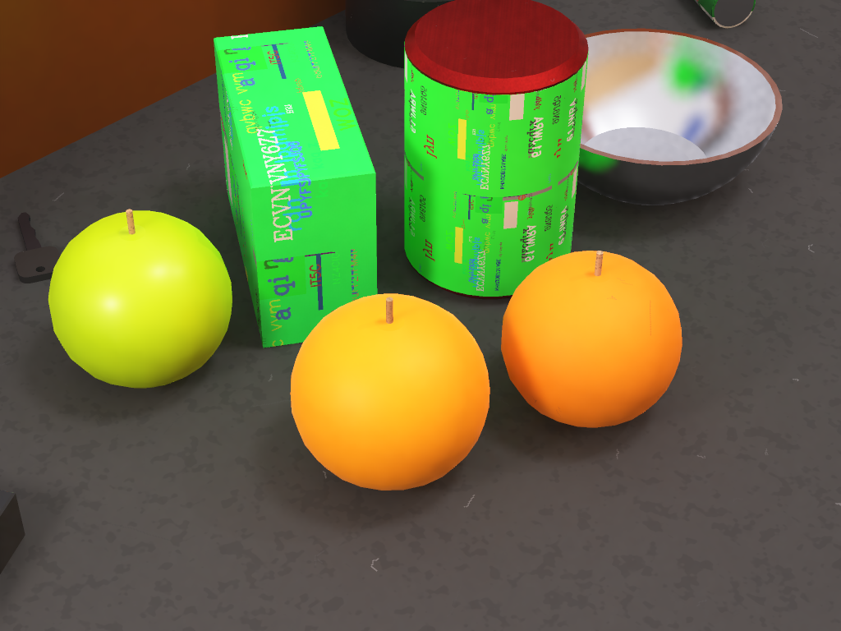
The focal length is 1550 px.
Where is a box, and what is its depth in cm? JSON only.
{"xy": [296, 179], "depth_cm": 59.2}
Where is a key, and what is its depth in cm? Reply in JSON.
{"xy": [34, 255], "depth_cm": 68.2}
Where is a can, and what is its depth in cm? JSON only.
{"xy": [491, 142], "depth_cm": 61.0}
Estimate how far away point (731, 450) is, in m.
0.597
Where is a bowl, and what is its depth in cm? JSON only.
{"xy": [670, 115], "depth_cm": 76.1}
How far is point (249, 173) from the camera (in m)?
0.595
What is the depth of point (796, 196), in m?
0.727
